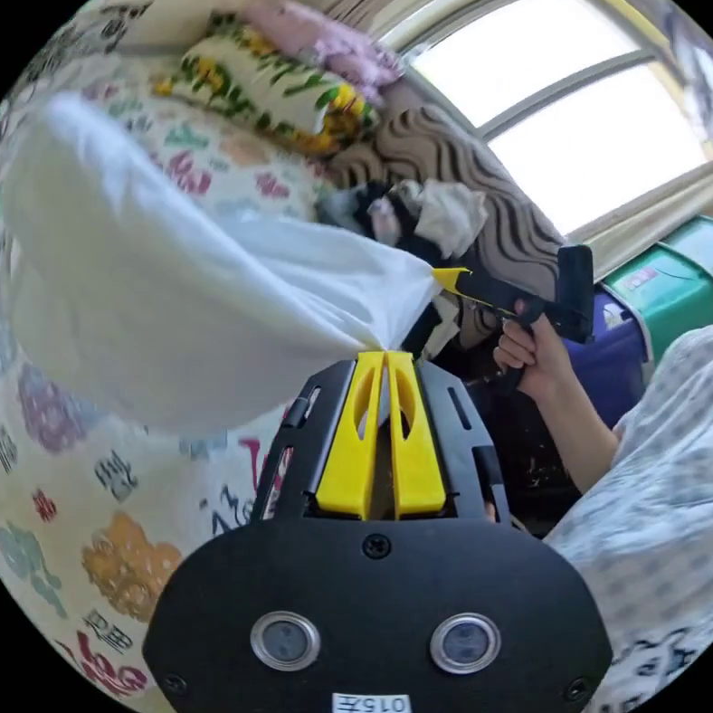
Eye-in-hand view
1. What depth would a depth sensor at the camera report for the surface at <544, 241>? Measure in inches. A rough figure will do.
Approx. 29 inches.
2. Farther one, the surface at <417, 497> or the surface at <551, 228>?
The surface at <551, 228>.
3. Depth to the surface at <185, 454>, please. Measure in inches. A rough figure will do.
Approx. 14 inches.
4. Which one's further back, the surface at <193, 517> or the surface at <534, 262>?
The surface at <534, 262>.
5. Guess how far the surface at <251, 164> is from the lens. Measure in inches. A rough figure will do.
Approx. 27 inches.
